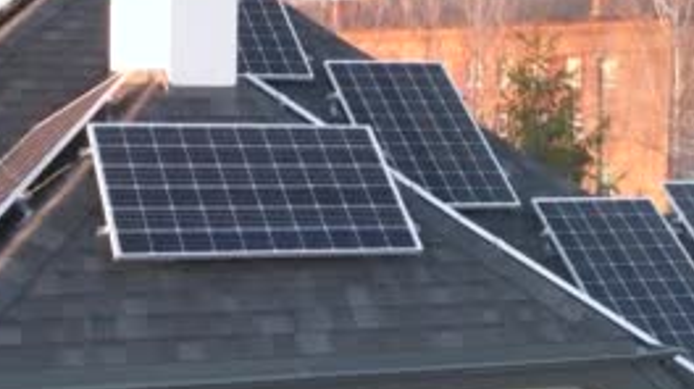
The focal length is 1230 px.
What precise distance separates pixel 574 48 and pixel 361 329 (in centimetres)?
5856

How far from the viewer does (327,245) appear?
8.17m

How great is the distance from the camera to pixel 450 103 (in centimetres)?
1421

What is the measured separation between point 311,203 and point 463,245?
1101mm

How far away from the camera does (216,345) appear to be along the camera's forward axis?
290 inches

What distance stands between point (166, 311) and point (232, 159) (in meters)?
1.58

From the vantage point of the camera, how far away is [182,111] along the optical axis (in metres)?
9.18

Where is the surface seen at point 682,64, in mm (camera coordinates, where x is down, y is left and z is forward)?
(-5762, -14762, 54494)

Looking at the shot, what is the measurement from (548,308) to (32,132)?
4534 mm

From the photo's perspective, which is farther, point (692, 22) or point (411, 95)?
point (692, 22)

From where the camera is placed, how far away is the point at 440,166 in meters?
13.1

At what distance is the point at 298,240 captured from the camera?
26.8 feet

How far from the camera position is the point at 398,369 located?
7.52 metres

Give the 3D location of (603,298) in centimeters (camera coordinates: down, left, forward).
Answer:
(95, -237, 1155)

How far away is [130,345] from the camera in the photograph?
720 centimetres

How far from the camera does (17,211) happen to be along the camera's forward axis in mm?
8255

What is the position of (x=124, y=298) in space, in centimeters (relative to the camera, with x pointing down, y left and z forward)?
(63, 135, 747)

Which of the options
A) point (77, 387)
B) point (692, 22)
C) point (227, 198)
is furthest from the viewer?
point (692, 22)

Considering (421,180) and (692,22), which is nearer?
(421,180)

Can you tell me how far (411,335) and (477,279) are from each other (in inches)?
30.9

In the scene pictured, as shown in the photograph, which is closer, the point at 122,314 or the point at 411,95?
the point at 122,314

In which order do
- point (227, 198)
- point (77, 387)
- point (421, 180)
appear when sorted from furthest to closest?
point (421, 180) > point (227, 198) > point (77, 387)

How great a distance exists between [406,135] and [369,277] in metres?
5.47
